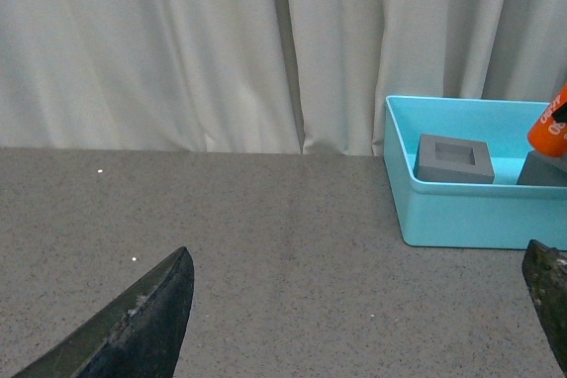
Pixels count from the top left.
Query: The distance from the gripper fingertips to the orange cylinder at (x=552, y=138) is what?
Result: Estimated at 44.5cm.
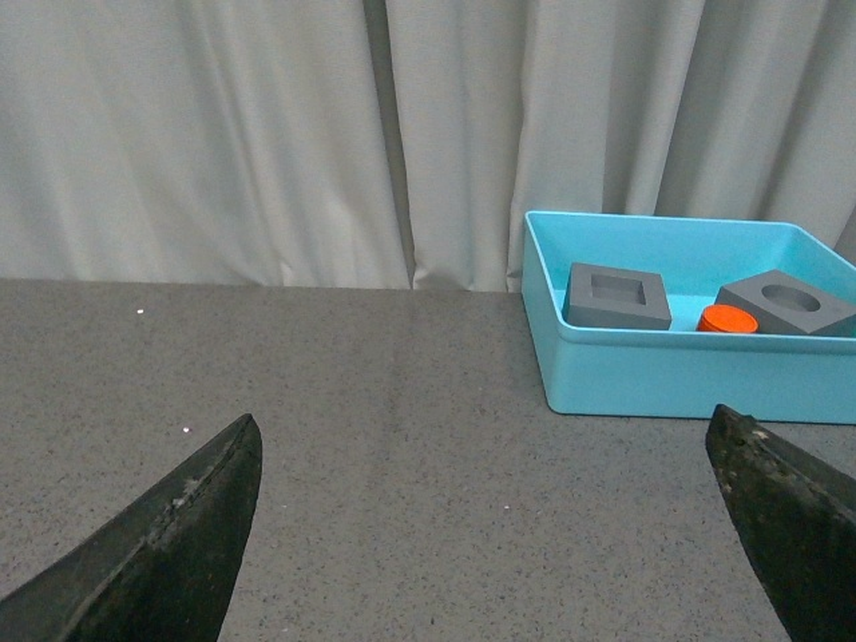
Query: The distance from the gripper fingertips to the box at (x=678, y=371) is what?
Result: Estimated at 40.6cm.
